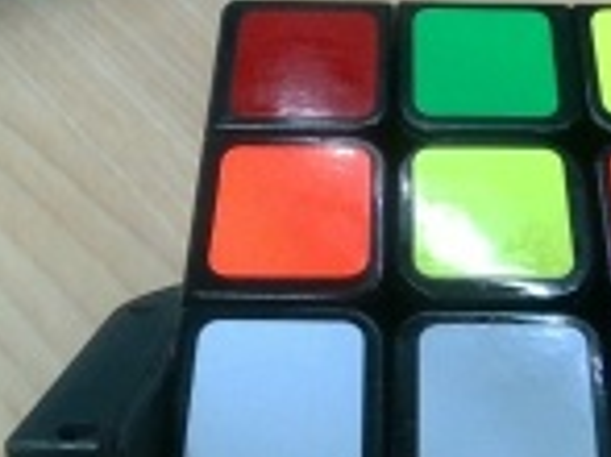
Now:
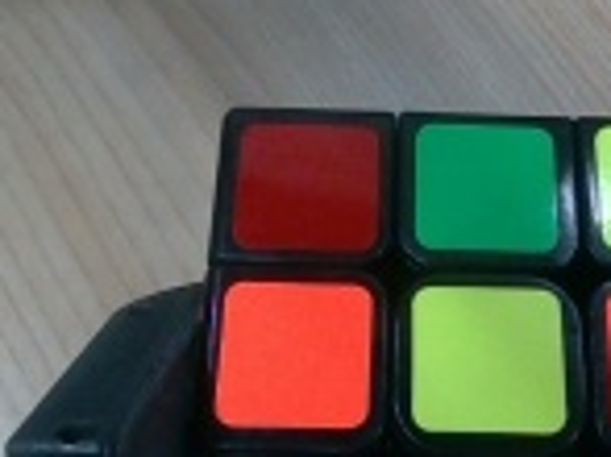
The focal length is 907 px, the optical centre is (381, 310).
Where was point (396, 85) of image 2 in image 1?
hidden
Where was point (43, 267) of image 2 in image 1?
out of view
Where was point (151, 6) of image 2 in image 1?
out of view
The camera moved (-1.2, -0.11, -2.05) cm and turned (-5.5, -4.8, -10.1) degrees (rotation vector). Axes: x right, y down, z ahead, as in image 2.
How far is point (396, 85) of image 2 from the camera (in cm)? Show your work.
Match in image 1: hidden, so can't triangulate
Depth by eye ≈ 20.2 cm
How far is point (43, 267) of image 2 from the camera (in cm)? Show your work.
Match in image 1: out of view, so can't triangulate
Depth by eye ≈ 17.8 cm
